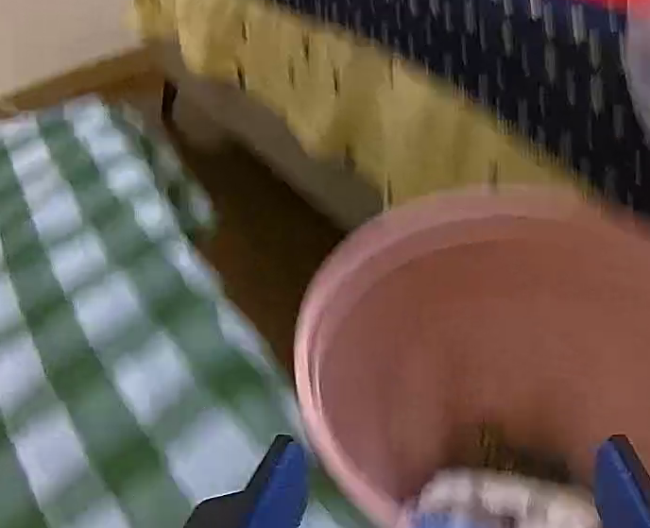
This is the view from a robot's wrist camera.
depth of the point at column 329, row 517 18.8 centimetres
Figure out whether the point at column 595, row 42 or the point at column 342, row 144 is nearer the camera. the point at column 595, row 42
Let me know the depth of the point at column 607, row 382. 37.0 centimetres
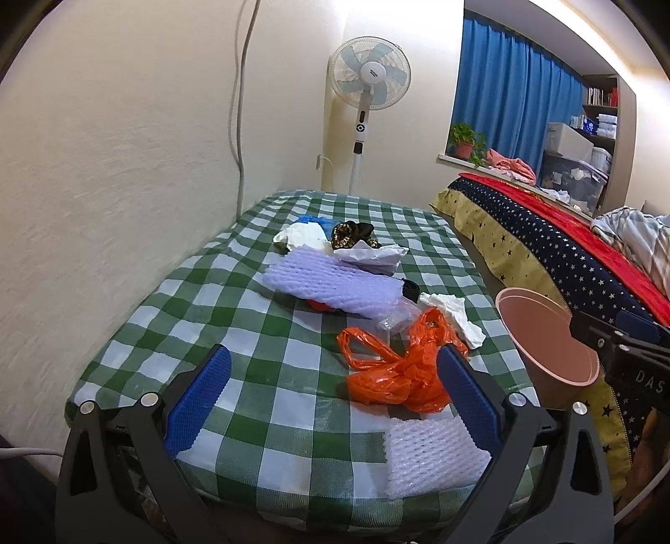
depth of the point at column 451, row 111 131.6 centimetres
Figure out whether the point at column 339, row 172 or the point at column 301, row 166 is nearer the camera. the point at column 301, row 166
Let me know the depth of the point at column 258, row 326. 23.8 centimetres
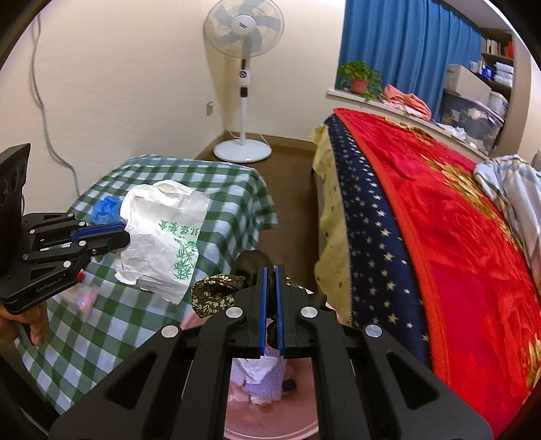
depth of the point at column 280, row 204 104.2 centimetres
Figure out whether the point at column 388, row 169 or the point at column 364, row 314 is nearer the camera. the point at column 364, row 314
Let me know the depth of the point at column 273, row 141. 149.6 centimetres
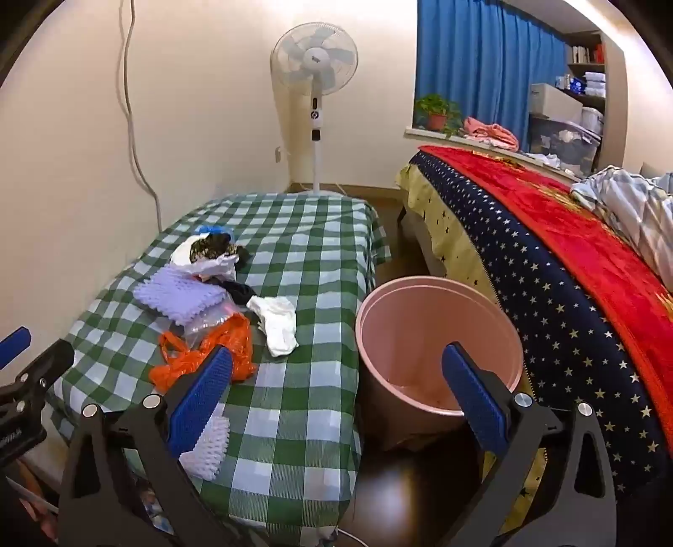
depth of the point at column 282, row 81 103.6 centimetres
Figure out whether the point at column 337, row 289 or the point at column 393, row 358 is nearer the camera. the point at column 337, row 289
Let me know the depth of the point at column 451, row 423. 24.3 centimetres
